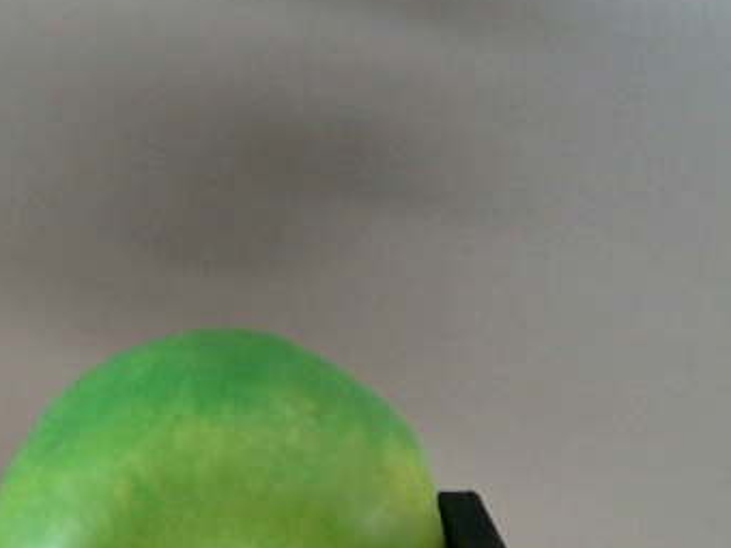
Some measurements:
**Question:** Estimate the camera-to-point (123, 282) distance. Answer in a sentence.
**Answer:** Along the camera's viewing axis, point (123, 282) is 427 mm out.

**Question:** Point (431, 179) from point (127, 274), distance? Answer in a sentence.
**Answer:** The Euclidean distance from point (431, 179) to point (127, 274) measures 164 mm.

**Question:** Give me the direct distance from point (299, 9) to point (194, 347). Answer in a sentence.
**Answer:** distance from point (299, 9) to point (194, 347) is roughly 251 mm

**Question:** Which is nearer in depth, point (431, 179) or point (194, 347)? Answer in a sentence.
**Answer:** In this photo, of point (431, 179) and point (194, 347), the one closer to the camera is point (194, 347).

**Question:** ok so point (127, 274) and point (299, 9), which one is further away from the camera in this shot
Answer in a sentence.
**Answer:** Comparing point (299, 9) and point (127, 274), the more distant object is point (127, 274).

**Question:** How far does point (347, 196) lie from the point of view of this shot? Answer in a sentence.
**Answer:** Point (347, 196) is at a depth of 391 mm.

